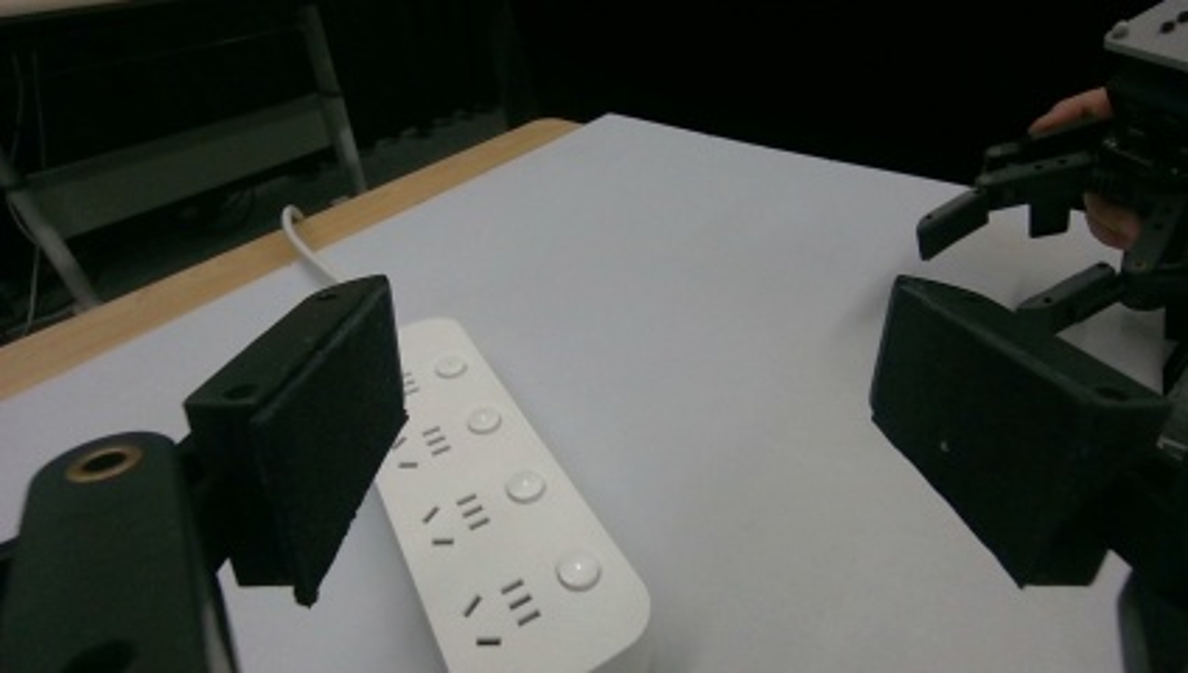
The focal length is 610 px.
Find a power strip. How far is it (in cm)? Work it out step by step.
Position in the image: (530, 584)
Opposite edges: (415, 576), (564, 471)
Size in pixels = √((564 − 415)² + (576 − 471)²) = 182 px
Actual size ≈ 6.7 cm
Depth = focal length × actual size / size in pixels = 610 × 6.7 / 182 = 22.5 cm
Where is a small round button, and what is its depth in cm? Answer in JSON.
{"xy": [578, 567], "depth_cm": 21.0}
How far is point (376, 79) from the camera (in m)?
2.10
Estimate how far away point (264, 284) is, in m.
0.42
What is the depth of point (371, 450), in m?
0.09
